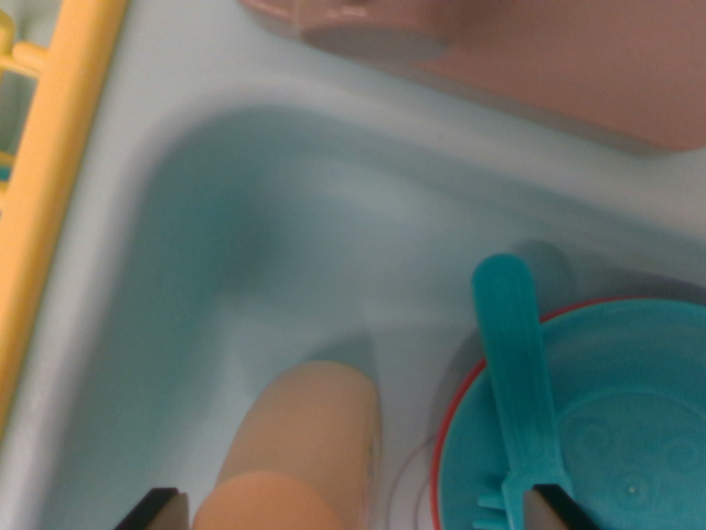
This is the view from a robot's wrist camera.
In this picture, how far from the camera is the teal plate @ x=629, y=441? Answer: It's roughly 17.4 centimeters from the lens.
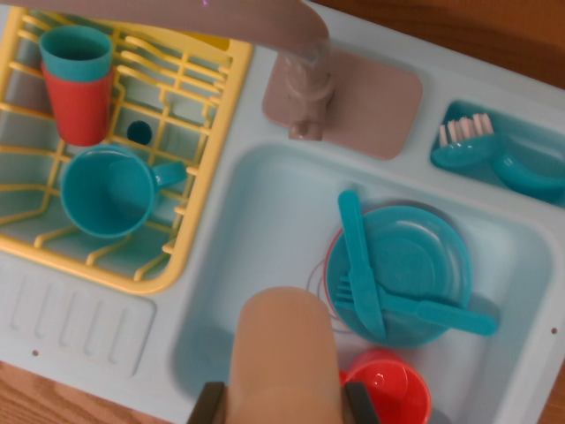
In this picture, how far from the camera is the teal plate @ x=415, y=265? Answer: It's roughly 37.9 centimeters from the lens.
